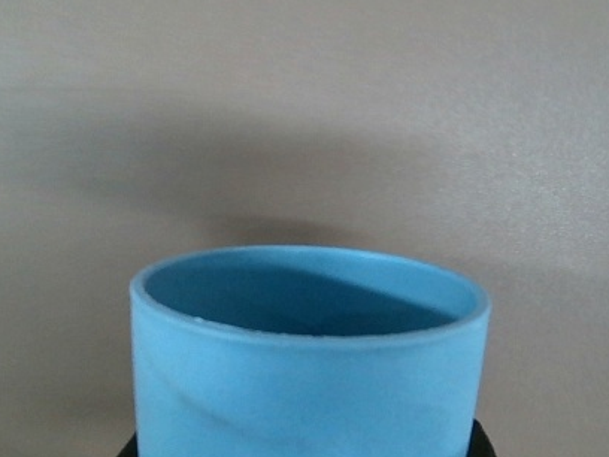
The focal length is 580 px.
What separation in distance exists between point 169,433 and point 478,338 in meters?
0.06

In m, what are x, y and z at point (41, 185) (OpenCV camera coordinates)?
(-0.106, -0.017, 0.242)

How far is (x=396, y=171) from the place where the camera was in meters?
0.22

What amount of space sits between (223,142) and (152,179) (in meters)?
0.03

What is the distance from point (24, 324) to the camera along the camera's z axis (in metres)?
0.25

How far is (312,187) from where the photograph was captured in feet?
0.75

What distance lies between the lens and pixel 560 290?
0.720 ft

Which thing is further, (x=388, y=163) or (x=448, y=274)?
(x=388, y=163)

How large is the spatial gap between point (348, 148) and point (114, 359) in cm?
13.1

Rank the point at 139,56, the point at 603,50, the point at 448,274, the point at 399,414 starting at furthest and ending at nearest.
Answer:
the point at 139,56 > the point at 603,50 > the point at 448,274 > the point at 399,414

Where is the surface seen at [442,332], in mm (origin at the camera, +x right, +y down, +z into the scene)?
(25, 19, 102)

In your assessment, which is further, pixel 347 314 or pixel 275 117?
pixel 275 117

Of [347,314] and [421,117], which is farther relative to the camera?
[421,117]

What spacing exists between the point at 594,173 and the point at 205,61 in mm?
157

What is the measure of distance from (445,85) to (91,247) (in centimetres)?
15.6

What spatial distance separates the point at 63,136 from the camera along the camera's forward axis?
23.9 cm

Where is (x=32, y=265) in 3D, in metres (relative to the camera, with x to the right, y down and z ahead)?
(-0.112, 0.015, 0.246)

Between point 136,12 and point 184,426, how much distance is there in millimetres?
178

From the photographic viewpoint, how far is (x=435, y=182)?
0.22m

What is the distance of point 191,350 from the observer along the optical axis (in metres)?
0.10

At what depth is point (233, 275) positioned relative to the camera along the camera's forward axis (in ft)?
0.52

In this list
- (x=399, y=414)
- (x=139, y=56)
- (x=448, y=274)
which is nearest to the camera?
(x=399, y=414)

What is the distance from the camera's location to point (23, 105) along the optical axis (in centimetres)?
23.9
